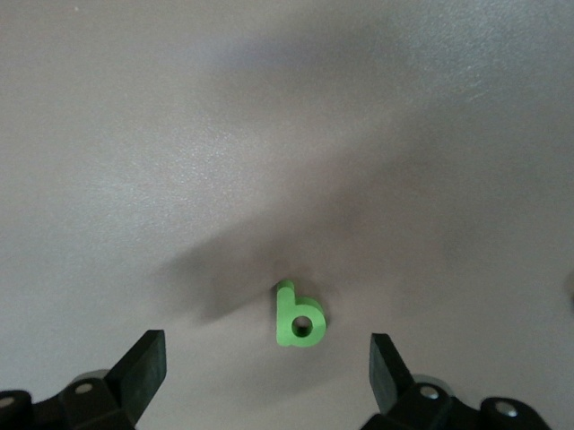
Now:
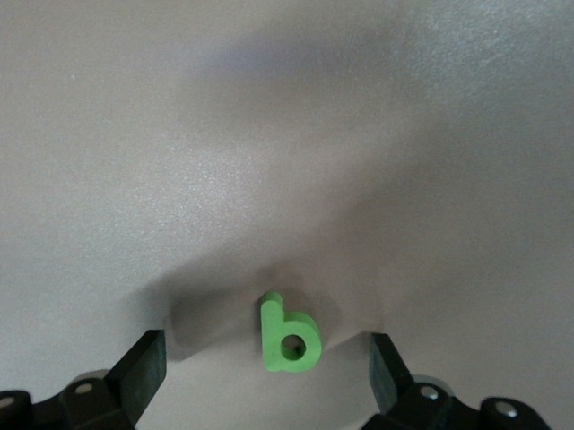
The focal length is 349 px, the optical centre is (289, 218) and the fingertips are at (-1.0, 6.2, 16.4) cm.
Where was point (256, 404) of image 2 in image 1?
[269, 373]
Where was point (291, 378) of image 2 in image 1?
[299, 351]
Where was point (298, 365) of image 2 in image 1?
[305, 341]
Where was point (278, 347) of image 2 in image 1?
[289, 326]
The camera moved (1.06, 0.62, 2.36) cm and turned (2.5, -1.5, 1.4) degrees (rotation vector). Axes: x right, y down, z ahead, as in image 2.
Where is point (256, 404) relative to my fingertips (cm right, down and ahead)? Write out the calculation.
In image 1: (269, 373)
Lens distortion: small
Corrected for the turn = (269, 373) rotated by (-2.5, 1.5, -1.4) degrees = (282, 392)
Shift in x = 282 - 256 = 26 px
Pixels from centre = 282 - 289 = -7 px
Depth = (focal length * move right - pixels from centre * move ahead) / shift = (349 * 1.06 - (-7) * 2.36) / 26 = (369.94 - (-16.52)) / 26 = 386.46 / 26 = 14.9 cm
Right of the camera = (x - centre x) * depth / focal length = (256 - 289) * 14.9 / 349 = -1.4 cm
Down from the camera = (y - centre y) * depth / focal length = (404 - 218) * 14.9 / 349 = 7.9 cm
From the fingertips = (right, down, depth) - fingertips = (-1.4, 7.9, 14.9) - (-1.0, 6.2, 16.4) = (-0.4, 1.7, -1.5) cm
Would closing now pinch that exact spot? maybe
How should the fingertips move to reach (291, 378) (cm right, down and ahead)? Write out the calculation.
In image 1: (299, 351)
Lens distortion: small
Corrected for the turn = (299, 351) rotated by (-2.5, 1.5, -1.4) degrees = (312, 369)
Shift in x = 312 - 291 = 21 px
Pixels from centre = 312 - 289 = 23 px
Depth = (focal length * move right - pixels from centre * move ahead) / shift = (349 * 1.06 - 23 * 2.36) / 21 = (369.94 - 54.28) / 21 = 315.66 / 21 = 15.0 cm
Right of the camera = (x - centre x) * depth / focal length = (291 - 289) * 15.0 / 349 = 0.1 cm
Down from the camera = (y - centre y) * depth / focal length = (378 - 218) * 15.0 / 349 = 6.9 cm
From the fingertips = (right, down, depth) - fingertips = (0.1, 6.9, 15.0) - (-1.0, 6.2, 16.4) = (1.1, 0.7, -1.4) cm
Would closing now pinch that exact spot? yes
